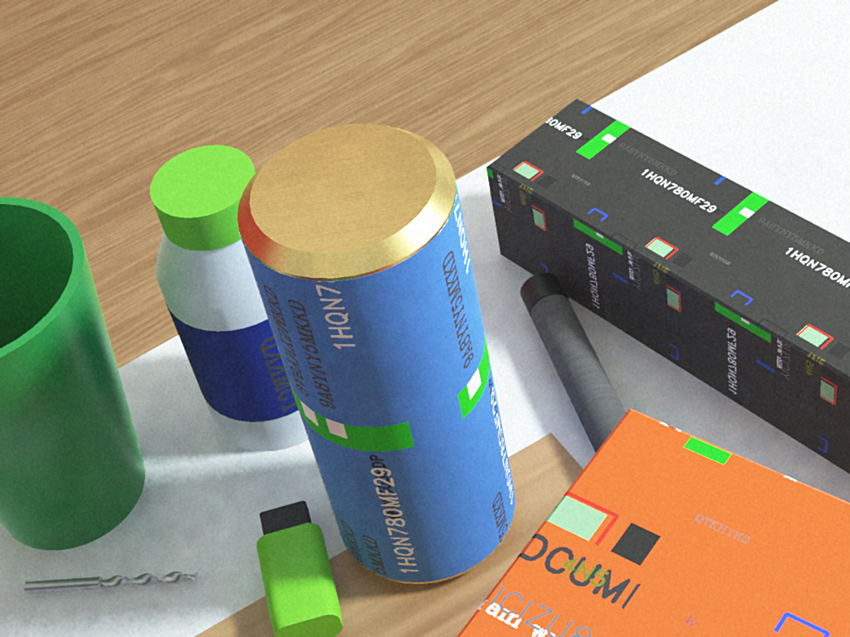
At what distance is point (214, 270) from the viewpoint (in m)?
0.443

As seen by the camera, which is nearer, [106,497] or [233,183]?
[233,183]

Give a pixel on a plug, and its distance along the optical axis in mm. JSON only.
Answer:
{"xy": [297, 574], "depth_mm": 446}

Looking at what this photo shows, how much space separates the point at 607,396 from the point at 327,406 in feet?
0.363

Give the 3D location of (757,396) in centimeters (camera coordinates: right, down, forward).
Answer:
(9.9, 2.3, 46.8)

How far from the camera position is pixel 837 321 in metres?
0.441

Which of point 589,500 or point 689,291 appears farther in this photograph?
point 689,291

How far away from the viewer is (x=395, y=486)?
41.3 centimetres

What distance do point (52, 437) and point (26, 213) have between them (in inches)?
2.56

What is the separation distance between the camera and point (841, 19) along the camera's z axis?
59.7cm

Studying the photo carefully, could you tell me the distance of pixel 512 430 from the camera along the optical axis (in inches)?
19.16

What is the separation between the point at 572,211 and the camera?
1.601 ft

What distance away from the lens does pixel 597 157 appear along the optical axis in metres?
0.503

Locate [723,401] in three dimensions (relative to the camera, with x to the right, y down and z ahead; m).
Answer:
(0.092, 0.026, 0.481)

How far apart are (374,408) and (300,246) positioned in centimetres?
5.2

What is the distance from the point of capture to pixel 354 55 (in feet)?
6.225

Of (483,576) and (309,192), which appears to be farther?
(483,576)

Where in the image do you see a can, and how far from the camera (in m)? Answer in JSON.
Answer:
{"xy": [383, 345], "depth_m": 0.373}
